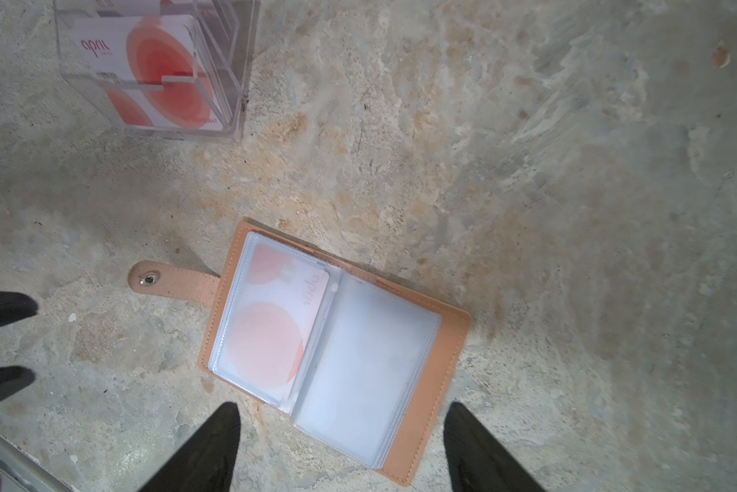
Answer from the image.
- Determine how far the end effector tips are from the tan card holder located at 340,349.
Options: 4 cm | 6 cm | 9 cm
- 9 cm
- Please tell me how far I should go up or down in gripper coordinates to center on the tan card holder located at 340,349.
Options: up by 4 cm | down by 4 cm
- down by 4 cm
